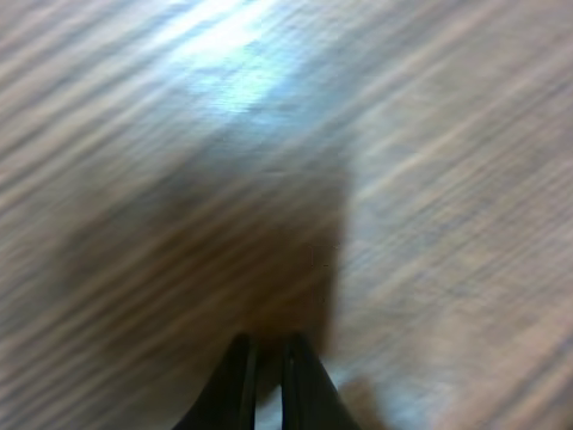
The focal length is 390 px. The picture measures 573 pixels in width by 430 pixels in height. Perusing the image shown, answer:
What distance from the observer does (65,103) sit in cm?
8.4

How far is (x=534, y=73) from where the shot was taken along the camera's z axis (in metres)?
0.099

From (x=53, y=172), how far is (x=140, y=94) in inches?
1.06

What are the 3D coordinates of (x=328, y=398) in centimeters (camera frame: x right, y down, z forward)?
(0.7, 3.0, 6.4)

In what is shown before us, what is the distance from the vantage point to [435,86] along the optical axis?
0.096m

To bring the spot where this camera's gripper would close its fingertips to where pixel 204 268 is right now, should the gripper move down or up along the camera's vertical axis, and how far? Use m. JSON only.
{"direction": "up", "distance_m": 0.021}

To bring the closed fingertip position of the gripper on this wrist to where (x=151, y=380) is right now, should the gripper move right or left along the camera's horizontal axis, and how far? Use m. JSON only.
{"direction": "left", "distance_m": 0.027}

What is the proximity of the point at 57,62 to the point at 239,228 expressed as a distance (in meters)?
0.056

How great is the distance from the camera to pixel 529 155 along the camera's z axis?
0.333 feet

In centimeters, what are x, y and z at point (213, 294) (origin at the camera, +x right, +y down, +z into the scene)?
(-1.8, 1.9, 9.4)

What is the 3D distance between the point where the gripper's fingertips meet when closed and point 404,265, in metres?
0.042

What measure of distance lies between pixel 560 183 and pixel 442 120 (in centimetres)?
3.6

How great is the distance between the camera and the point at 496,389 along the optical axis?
10.8 centimetres

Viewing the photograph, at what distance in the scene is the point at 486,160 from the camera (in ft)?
0.328

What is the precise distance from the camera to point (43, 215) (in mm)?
86

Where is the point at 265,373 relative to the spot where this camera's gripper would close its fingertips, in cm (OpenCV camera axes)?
(0.1, 0.6, 0.3)

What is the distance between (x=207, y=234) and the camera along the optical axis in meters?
0.092

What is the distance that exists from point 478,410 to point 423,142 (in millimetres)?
74

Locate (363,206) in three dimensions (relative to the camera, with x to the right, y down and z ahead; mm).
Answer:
(19, -2, 97)

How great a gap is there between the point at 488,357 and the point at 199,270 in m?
0.080

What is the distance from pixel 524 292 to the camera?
10.5 cm

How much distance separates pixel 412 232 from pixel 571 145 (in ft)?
0.153
